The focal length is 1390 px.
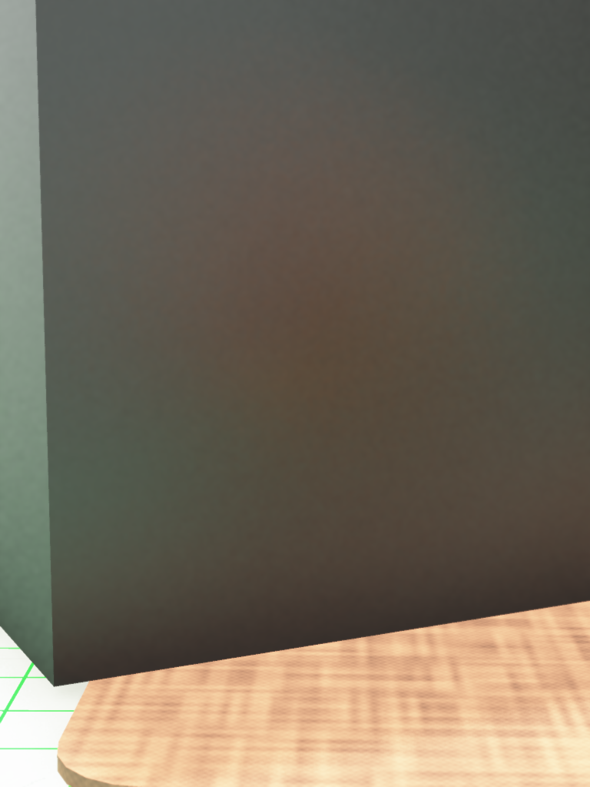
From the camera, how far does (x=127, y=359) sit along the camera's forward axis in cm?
22.0

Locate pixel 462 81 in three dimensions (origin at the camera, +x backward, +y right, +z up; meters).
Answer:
(-0.240, 0.029, 0.054)

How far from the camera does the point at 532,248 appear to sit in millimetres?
251

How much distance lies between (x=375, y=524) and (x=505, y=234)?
0.186 ft

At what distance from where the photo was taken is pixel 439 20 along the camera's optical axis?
9.32 inches

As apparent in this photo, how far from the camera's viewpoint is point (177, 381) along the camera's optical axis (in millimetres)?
224

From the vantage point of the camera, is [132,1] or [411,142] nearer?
[132,1]

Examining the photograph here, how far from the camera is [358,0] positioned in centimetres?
22.9

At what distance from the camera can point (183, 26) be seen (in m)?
0.217

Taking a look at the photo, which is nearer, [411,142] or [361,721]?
[361,721]

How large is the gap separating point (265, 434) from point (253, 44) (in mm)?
63

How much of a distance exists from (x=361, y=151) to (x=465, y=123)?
2.1 centimetres

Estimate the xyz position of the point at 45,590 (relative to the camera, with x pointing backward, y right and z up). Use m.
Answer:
(-0.223, -0.040, -0.032)

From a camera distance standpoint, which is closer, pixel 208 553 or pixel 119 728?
pixel 119 728

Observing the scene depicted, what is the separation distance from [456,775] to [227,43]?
0.383 feet

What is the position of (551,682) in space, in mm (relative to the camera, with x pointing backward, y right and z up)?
(-224, 41, -47)

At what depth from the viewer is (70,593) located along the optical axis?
22.1 centimetres

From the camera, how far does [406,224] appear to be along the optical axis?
0.785ft

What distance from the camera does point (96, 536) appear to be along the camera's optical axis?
0.727ft

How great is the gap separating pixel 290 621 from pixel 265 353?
0.154 feet

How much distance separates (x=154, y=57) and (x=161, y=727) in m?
0.102
